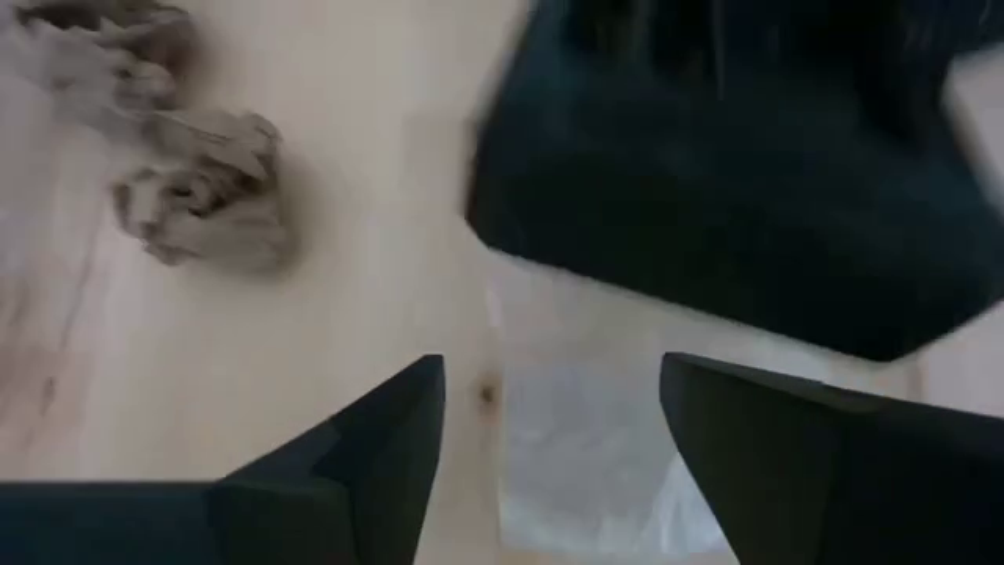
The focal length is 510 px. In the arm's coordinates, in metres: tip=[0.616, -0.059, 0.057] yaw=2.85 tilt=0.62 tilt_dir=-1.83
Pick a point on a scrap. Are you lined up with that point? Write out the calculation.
Scrap: pixel (581, 440)
Where the gripper would land if lowered vertically: (538, 389)
Gap right in the image ≈ 0.013 m
Gap up in the image ≈ -0.017 m
Image right, in the arm's axes = (cos(yaw), sin(yaw)) = (cos(2.85), sin(2.85)) = (-0.958, 0.287)
Image up, in the arm's axes = (-sin(yaw), cos(yaw)) = (-0.287, -0.958)
Move = gap right * image right + gap up * image up = 0.013 * (-0.958, 0.287) + (-0.017) * (-0.287, -0.958) = (-0.008, 0.020) m
Target = tip + move = (0.616, -0.059) + (-0.008, 0.020) = (0.608, -0.039) m
Distance to move = sqrt((-0.008)^2 + 0.020^2) = 0.022 m
Lined up (within 0.02 m)? 0.022 >= 0.02, so no
